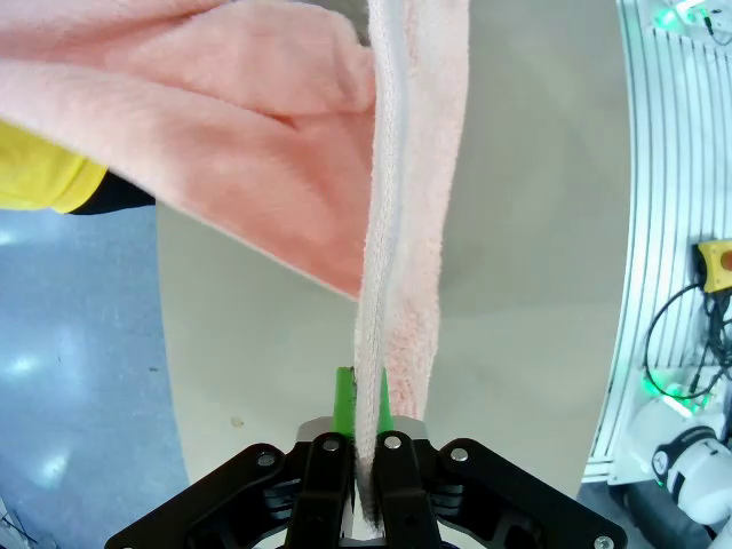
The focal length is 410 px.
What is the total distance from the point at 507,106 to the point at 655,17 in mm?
425

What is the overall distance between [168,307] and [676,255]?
31.20 inches

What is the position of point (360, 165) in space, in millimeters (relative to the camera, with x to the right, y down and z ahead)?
(-5, -117, 407)

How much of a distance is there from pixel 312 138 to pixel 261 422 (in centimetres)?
37.3

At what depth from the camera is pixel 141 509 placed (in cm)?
172.8

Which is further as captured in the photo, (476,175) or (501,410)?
(501,410)

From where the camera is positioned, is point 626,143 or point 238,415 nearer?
point 626,143

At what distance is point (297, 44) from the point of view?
1.205 feet

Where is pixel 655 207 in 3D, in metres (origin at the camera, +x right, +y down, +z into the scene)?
(0.469, -0.119, 0.547)

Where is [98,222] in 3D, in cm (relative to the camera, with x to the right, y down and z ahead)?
(-109.9, -24.2, 145.4)

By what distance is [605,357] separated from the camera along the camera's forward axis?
0.465m

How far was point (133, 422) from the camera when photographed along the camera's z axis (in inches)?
63.46

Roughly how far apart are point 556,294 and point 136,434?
1.864 m

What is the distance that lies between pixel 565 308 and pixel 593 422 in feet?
0.575

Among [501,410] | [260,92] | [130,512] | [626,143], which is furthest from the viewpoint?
[130,512]

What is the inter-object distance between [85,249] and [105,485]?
1.273 metres

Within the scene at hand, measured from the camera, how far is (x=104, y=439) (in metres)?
1.659

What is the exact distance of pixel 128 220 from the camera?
1435mm

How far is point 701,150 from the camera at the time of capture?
51.7 centimetres

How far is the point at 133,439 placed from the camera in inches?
64.24

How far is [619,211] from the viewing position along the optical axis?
0.430m

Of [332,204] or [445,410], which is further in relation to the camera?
[445,410]

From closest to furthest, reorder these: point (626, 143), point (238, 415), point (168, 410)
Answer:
point (626, 143) → point (238, 415) → point (168, 410)
